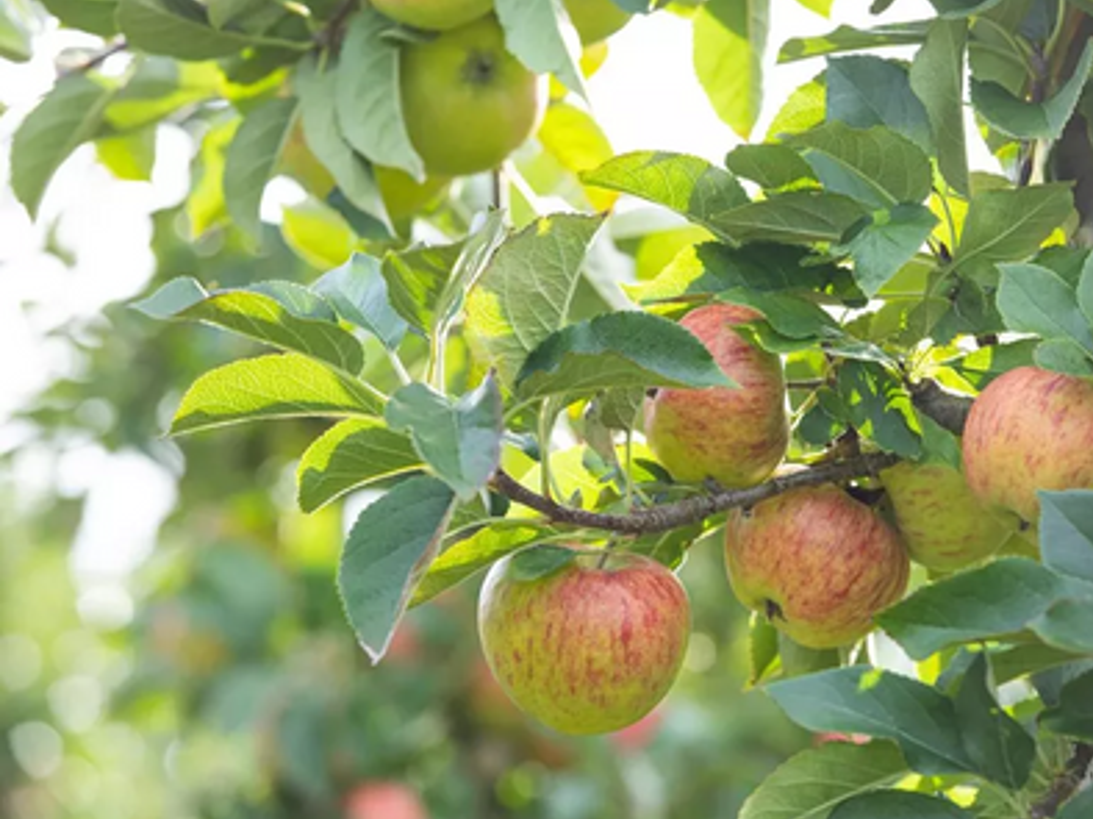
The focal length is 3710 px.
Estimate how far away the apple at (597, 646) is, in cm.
128.4
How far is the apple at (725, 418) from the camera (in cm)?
129.8
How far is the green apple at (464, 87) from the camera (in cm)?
156.8
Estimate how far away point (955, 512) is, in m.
1.320
